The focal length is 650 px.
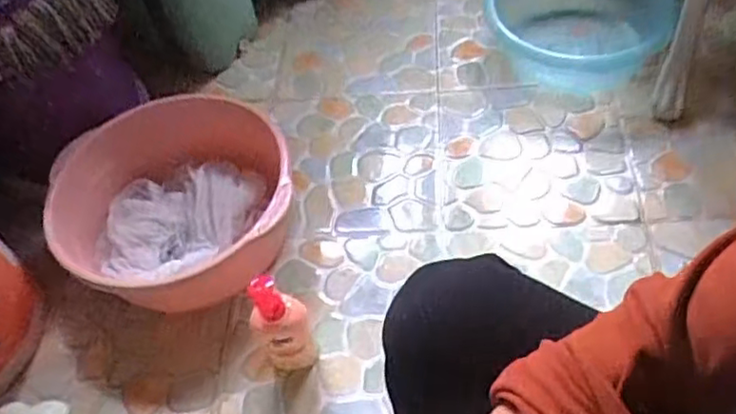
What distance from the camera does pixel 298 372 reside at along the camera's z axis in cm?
85.8

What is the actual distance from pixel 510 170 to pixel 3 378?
75.4 cm

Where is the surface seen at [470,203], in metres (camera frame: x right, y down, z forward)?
(0.156, -0.006, 0.983)

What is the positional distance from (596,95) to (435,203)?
339 mm

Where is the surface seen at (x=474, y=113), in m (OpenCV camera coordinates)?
(0.181, -0.156, 1.088)

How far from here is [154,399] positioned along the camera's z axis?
86.6cm

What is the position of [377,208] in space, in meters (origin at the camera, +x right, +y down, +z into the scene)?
(0.015, 0.003, 0.992)

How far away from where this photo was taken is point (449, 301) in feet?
1.404

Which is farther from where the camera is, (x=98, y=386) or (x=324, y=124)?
(x=324, y=124)

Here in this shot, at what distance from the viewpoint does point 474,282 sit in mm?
423

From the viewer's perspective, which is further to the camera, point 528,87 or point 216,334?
point 528,87

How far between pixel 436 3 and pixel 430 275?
860 millimetres

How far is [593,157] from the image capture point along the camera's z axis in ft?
3.291

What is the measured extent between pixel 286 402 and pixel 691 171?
68.5cm

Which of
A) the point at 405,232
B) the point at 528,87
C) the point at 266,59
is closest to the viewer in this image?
the point at 405,232

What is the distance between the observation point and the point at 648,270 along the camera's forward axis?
0.901 meters

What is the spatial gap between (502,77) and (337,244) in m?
0.422

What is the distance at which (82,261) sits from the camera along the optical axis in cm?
92.0

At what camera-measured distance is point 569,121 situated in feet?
3.488

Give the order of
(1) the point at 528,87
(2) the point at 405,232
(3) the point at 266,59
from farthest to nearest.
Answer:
(3) the point at 266,59 → (1) the point at 528,87 → (2) the point at 405,232

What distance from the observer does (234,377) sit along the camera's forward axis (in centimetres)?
87.2

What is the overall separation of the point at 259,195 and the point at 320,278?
0.164 metres

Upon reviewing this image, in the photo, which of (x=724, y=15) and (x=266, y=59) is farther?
(x=266, y=59)
